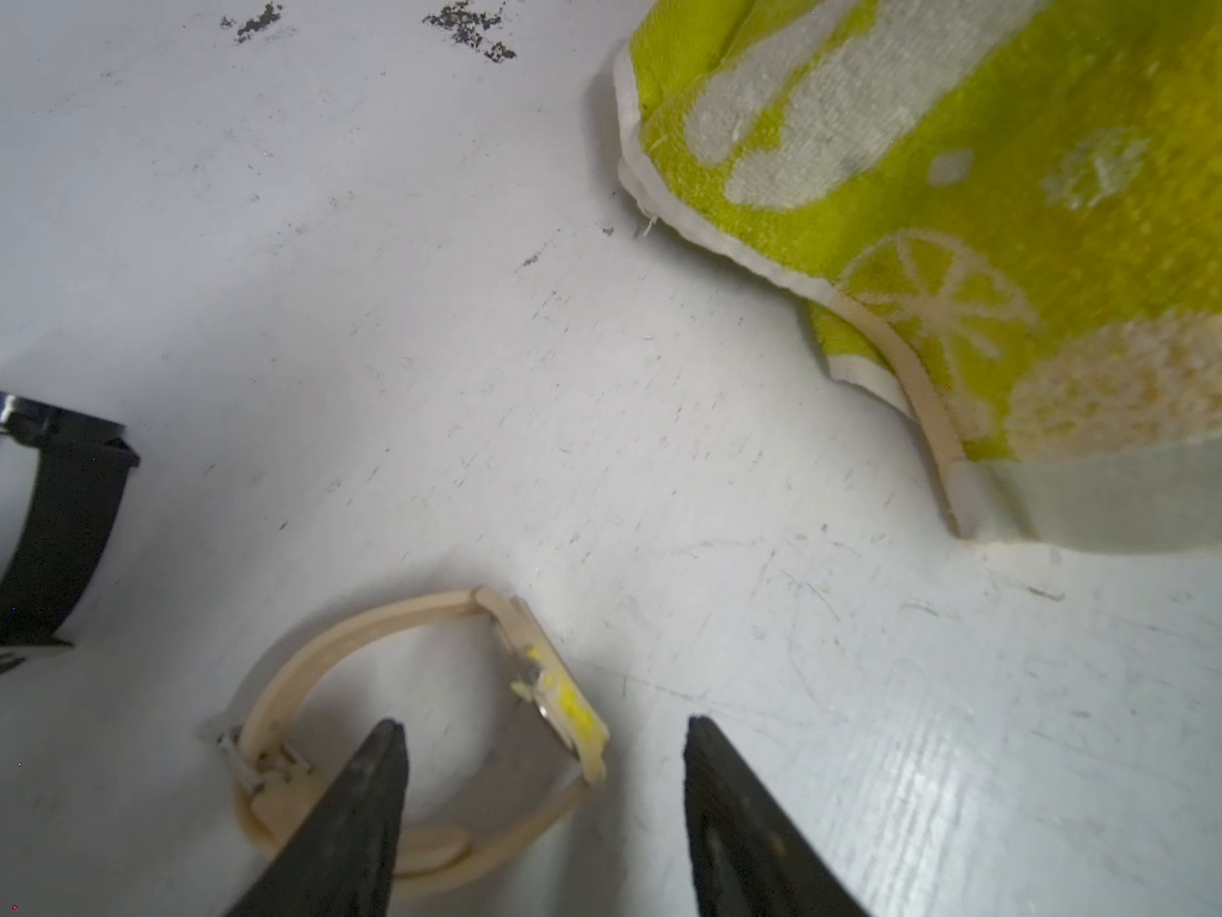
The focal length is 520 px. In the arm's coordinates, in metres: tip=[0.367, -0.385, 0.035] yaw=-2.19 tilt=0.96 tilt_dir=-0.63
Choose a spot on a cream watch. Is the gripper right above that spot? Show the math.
Cream watch: at (546, 690)
Where the gripper would land: (542, 739)
Gap right in the image ≈ 0.000 m
Gap up in the image ≈ 0.006 m
Image right, in the arm's axes = (cos(yaw), sin(yaw)) = (cos(-2.19), sin(-2.19)) = (-0.580, -0.814)
Image up, in the arm's axes = (-sin(yaw), cos(yaw)) = (0.814, -0.580)
Move = gap right * image right + gap up * image up = 0.000 * (-0.580, -0.814) + 0.006 * (0.814, -0.580) = (0.005, -0.003) m
Goal = tip + move = (0.367, -0.385) + (0.005, -0.003) = (0.372, -0.388) m
Length of the move = sqrt(0.005^2 + (-0.003)^2) = 0.006 m
Lined up (within 0.02 m)? 0.006 < 0.02, so yes
